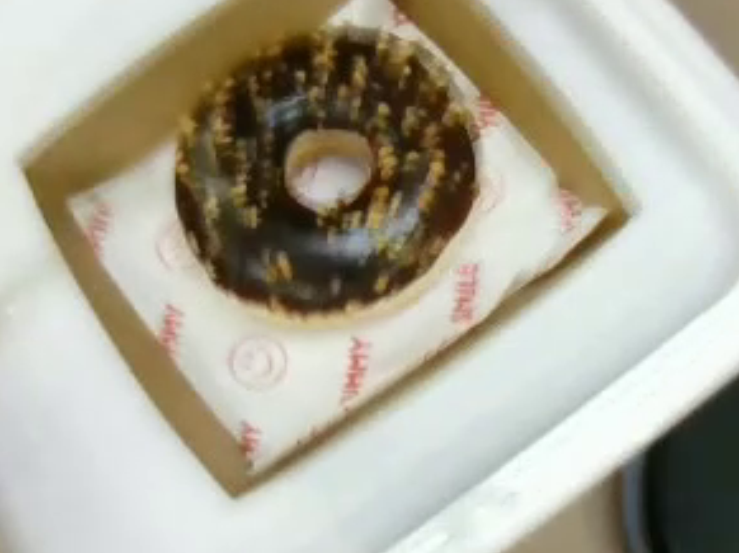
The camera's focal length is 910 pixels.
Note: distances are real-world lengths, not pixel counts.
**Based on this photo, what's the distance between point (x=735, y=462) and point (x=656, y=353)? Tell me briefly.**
Around 4.9 centimeters, point to point.

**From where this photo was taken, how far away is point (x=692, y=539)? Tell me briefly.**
Approximately 27.0 centimeters.

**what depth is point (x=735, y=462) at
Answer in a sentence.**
It's 27.4 centimeters away.

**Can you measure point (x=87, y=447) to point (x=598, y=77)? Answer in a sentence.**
The distance is about 20.9 centimeters.

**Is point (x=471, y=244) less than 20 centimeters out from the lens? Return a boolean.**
False

